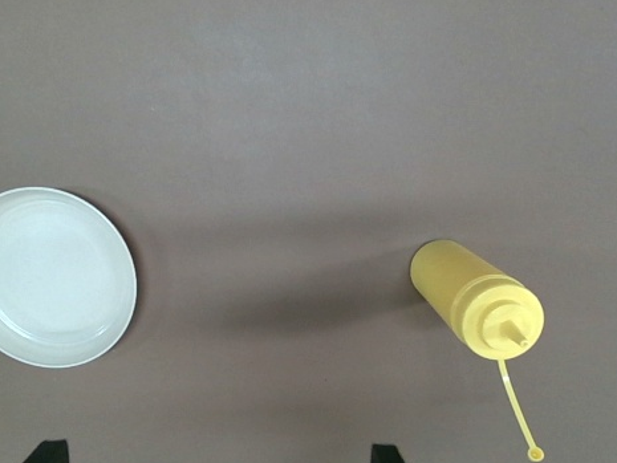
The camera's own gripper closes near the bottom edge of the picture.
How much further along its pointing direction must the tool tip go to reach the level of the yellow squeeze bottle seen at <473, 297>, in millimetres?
about 226 millimetres

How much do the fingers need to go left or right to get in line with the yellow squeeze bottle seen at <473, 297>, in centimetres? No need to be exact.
18 centimetres to the right

